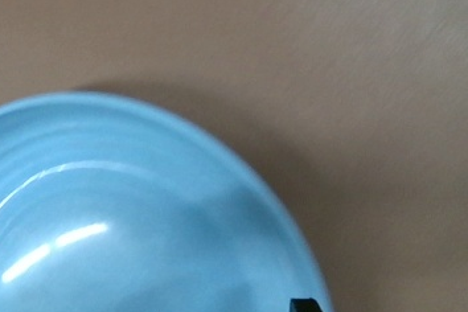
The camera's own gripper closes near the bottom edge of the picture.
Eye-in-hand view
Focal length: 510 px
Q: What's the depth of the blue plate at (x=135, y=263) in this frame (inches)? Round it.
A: around 8 in
